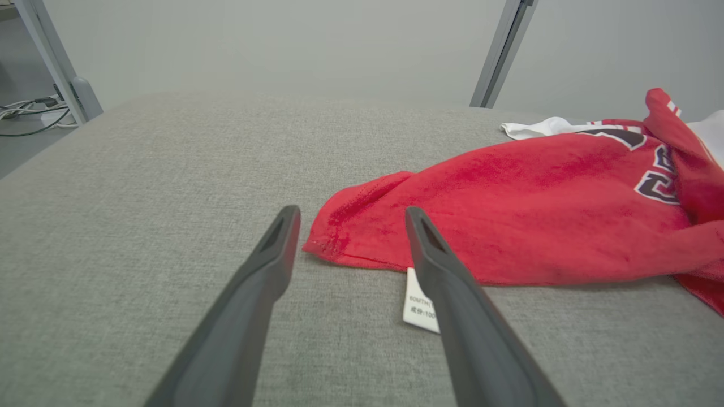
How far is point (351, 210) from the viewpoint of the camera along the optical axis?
0.165 meters

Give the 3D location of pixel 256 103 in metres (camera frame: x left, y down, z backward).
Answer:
(0.126, -0.112, -0.335)

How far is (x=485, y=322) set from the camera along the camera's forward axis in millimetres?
62

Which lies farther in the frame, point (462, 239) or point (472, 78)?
point (472, 78)

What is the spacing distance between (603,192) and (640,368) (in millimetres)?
102

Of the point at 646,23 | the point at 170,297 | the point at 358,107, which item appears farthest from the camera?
the point at 646,23

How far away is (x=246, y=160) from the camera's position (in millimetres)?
235

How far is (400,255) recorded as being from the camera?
0.161 metres

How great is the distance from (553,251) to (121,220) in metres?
0.266

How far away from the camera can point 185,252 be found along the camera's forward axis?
16.2 cm

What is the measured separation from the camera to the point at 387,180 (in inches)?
7.02

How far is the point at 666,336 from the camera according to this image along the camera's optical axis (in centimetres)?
14.3

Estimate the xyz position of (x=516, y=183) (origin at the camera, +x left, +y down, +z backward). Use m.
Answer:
(-0.107, -0.008, -0.191)

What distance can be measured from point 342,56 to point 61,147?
51.3cm

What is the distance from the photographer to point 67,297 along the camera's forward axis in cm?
13.8

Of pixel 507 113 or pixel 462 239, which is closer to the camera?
pixel 462 239

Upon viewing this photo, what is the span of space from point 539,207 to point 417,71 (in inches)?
21.66

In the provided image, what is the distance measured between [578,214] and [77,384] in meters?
0.269

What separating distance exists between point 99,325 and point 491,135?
0.346 m

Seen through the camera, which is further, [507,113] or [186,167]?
[507,113]

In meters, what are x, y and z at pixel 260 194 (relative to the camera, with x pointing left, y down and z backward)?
(0.073, -0.001, -0.202)

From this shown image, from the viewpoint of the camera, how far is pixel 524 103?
2.257 ft

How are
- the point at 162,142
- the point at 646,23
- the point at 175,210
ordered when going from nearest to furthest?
1. the point at 175,210
2. the point at 162,142
3. the point at 646,23
